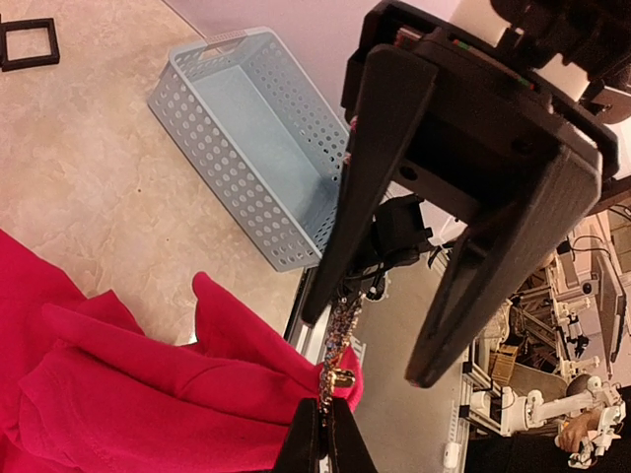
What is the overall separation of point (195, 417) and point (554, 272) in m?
4.011

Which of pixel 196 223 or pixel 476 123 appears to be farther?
pixel 196 223

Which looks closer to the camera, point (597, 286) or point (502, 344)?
point (597, 286)

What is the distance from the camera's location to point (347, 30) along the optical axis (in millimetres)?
456

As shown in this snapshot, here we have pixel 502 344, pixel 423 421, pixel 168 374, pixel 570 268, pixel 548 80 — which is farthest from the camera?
pixel 502 344

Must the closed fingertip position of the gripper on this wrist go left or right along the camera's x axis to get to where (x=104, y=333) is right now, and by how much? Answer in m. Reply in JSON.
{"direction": "left", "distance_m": 0.089}

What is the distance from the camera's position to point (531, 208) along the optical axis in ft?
0.257

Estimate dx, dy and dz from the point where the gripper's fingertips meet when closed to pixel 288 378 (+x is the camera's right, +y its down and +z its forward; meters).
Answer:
(-0.009, -0.005, 0.014)

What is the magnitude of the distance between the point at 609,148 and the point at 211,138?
334mm

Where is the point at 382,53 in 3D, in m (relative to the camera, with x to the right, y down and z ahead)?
(0.018, -0.048, 0.083)

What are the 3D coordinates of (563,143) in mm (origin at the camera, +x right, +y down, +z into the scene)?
(69, -25, 77)

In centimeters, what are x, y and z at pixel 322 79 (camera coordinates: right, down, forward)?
(1.4, -25.2, 52.6)

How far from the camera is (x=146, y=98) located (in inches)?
14.06

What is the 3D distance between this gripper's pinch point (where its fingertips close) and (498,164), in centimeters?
9.5

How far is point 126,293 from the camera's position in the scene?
285mm

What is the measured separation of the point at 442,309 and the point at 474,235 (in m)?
0.035

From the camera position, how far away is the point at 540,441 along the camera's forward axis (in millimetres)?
696

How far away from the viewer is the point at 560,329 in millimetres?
2569

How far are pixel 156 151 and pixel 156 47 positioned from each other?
16.6 centimetres

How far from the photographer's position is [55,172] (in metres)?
0.260

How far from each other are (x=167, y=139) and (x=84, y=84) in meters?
0.121

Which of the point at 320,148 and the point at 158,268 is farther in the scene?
the point at 320,148

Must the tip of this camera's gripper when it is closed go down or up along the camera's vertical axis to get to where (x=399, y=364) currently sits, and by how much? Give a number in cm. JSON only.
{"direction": "down", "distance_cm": 17.2}

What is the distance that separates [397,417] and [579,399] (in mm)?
637

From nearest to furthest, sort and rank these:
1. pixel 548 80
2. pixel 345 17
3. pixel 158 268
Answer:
pixel 548 80 → pixel 158 268 → pixel 345 17

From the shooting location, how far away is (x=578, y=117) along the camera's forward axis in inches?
3.39

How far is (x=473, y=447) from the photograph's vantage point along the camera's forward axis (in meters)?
0.767
